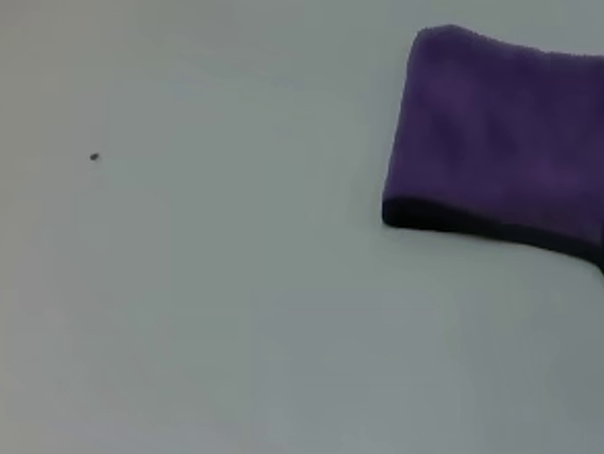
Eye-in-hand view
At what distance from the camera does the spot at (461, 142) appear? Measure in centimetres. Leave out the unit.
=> 58.0
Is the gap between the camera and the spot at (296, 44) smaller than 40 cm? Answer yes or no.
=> no
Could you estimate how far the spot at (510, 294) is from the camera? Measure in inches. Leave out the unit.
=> 21.4
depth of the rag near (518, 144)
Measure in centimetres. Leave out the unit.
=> 57.8
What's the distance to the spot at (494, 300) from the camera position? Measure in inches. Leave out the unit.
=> 21.3
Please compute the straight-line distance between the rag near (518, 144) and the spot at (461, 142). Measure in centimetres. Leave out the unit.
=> 2.7
